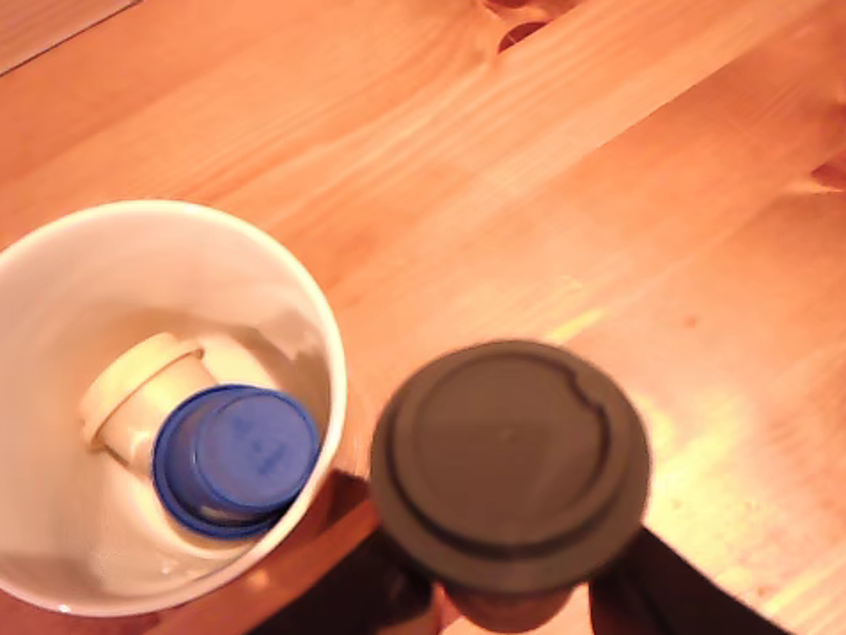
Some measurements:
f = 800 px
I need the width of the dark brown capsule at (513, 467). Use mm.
Maybe 31 mm.
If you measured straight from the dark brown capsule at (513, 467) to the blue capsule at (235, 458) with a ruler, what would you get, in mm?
That's roughly 85 mm.
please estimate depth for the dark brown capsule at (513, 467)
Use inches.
Close to 3.4 in.
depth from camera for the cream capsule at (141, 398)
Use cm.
Around 19.1 cm.
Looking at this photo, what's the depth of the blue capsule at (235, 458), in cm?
15.4 cm from the camera.
